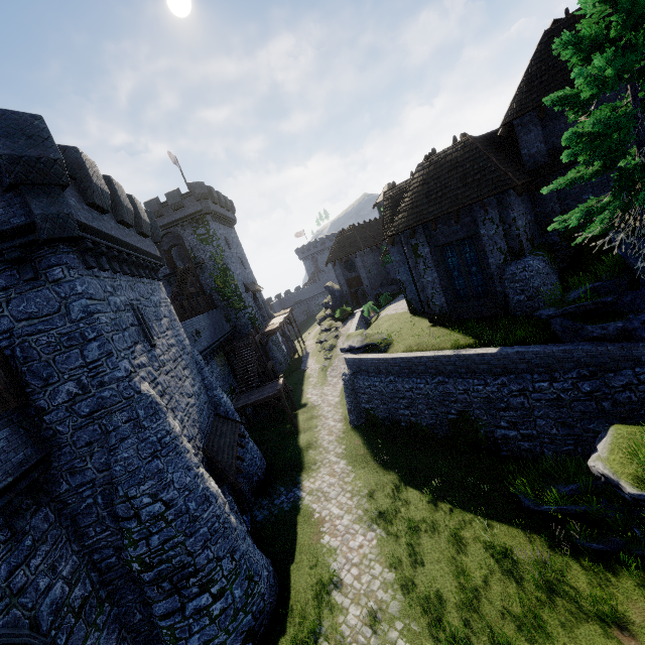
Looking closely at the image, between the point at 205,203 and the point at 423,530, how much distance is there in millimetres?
34462

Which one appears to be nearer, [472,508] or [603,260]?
[472,508]

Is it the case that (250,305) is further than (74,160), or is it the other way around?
(250,305)

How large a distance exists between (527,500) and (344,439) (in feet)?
34.9

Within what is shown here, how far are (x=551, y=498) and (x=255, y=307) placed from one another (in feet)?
112

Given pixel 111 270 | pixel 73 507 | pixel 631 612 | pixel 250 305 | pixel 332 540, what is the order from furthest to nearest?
pixel 250 305 > pixel 332 540 > pixel 111 270 > pixel 73 507 > pixel 631 612

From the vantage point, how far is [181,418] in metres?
12.8

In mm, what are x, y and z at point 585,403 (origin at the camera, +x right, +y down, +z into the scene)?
(8955, 2767, 11000)

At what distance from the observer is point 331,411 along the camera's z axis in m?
24.2

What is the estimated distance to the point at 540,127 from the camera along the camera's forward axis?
15227 mm

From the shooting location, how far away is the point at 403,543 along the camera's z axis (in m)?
12.0

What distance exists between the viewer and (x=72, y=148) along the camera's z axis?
10461 mm

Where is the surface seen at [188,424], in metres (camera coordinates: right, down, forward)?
(-5.51, 4.22, 13.31)

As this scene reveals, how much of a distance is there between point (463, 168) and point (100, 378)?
17.8 meters

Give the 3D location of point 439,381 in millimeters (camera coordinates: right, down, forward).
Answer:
(5495, 2759, 15094)

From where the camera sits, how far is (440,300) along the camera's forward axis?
1869 centimetres

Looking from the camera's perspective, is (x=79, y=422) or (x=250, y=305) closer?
(x=79, y=422)

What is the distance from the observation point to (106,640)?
935 cm

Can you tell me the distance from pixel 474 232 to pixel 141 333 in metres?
15.8

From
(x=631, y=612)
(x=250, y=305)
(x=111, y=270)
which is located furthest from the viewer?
(x=250, y=305)

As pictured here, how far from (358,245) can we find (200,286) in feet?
63.6

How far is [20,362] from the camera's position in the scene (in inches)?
359

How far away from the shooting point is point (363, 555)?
12156 mm
